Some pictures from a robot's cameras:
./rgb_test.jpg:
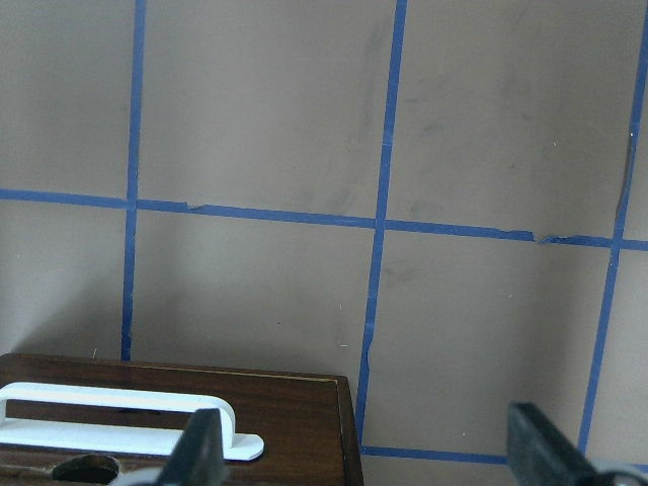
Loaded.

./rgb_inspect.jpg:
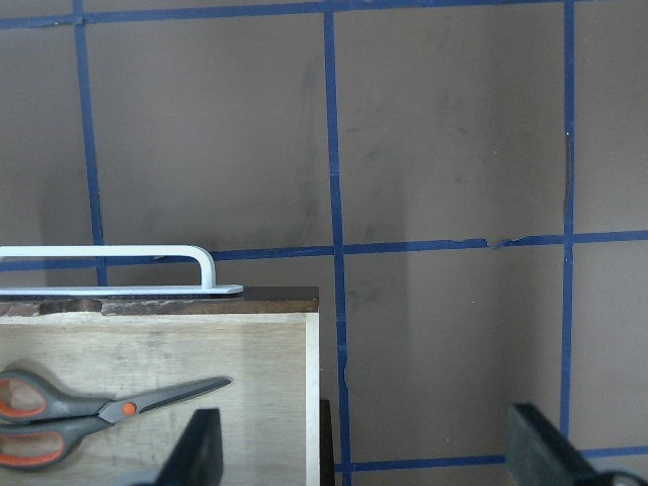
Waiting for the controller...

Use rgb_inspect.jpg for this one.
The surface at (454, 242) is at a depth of 49 cm.
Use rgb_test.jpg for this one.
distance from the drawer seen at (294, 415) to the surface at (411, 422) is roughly 16 cm
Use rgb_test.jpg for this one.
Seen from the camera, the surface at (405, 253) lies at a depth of 47 cm.
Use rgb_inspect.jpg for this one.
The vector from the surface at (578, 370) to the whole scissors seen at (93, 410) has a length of 47 cm.
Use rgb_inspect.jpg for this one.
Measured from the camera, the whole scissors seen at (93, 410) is 36 cm away.
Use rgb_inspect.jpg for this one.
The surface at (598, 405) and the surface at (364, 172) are 36 cm apart.
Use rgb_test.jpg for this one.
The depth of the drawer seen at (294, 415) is 39 cm.
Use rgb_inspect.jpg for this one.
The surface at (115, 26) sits 46 cm from the camera.
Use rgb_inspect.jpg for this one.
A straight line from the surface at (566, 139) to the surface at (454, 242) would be 15 cm long.
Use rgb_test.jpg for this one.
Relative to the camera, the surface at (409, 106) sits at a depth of 45 cm.
